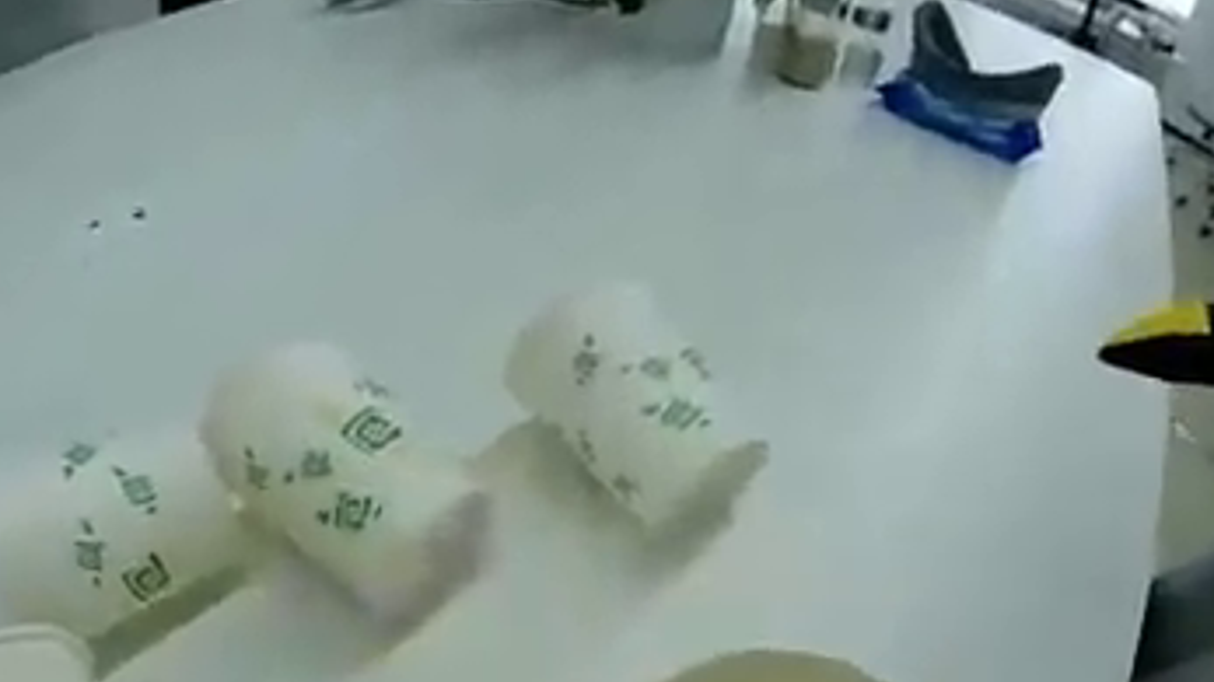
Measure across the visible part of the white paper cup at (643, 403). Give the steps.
Physical span ≈ 5.8 cm
Edges: (581, 464), (699, 350)
Span in pixels = sqrt((699 - 581)^2 + (464 - 350)^2) = 164 px
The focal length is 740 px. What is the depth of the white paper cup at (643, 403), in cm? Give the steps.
Depth = focal length * physical span / span in pixels = 740 * 5.8 / 164 = 26.2 cm
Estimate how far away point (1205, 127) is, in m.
3.40
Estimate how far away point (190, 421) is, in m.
0.29
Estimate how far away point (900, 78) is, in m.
0.67
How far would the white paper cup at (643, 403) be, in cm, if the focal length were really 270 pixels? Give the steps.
Depth = focal length * physical span / span in pixels = 270 * 5.8 / 164 = 9.5 cm
